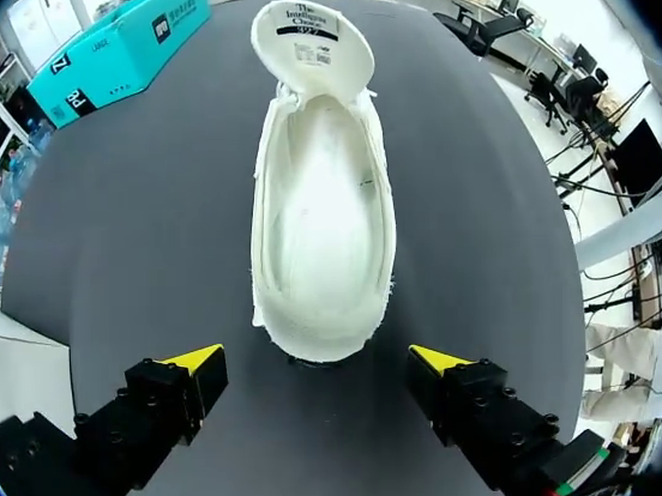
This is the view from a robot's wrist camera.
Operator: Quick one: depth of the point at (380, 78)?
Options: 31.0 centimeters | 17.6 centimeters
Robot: 31.0 centimeters
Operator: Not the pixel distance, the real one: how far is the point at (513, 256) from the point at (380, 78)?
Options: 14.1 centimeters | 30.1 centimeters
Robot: 30.1 centimeters
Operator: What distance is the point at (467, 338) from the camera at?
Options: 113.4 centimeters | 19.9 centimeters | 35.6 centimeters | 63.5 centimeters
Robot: 19.9 centimeters
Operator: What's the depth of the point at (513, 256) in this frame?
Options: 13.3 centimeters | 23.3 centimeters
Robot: 23.3 centimeters
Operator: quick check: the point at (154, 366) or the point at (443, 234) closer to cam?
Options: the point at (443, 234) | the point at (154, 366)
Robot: the point at (154, 366)
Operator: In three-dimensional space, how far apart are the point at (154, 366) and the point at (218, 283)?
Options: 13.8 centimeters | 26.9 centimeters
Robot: 13.8 centimeters
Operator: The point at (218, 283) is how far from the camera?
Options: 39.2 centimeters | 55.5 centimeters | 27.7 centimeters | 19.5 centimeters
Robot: 19.5 centimeters
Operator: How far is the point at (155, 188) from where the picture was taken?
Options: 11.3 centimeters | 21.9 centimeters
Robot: 21.9 centimeters
